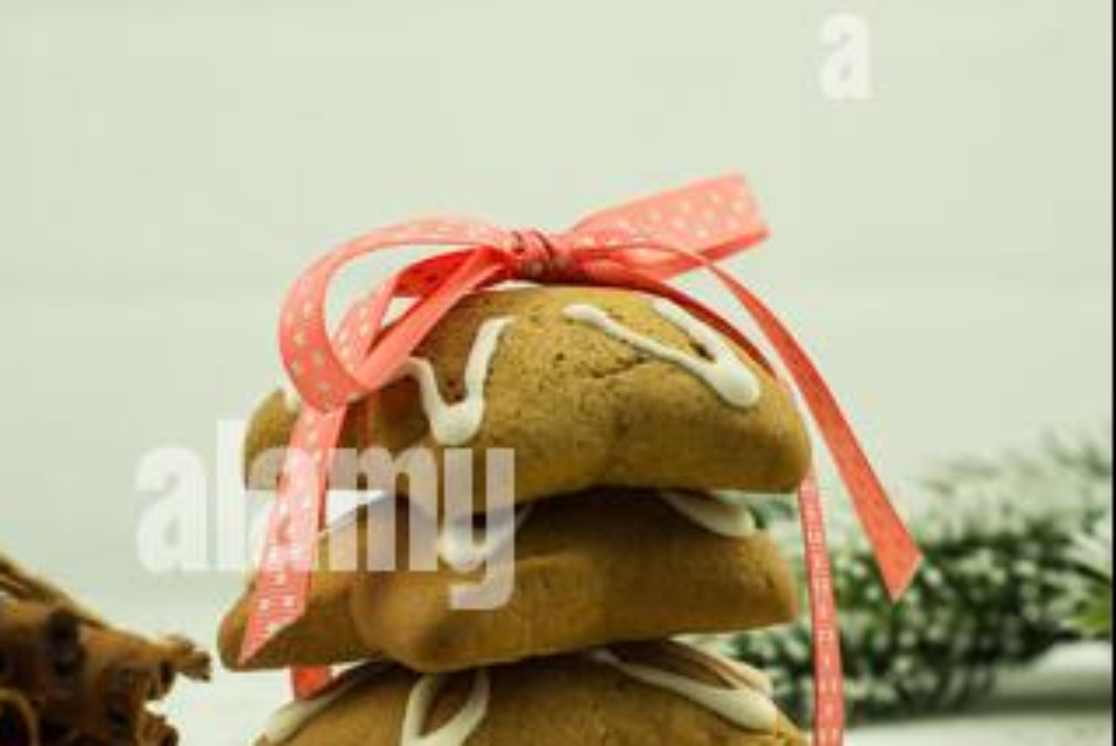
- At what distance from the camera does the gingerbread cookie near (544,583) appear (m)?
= 0.368
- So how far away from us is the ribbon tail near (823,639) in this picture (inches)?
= 16.1
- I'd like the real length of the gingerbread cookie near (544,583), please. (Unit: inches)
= 2.6
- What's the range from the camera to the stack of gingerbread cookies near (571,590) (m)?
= 0.370
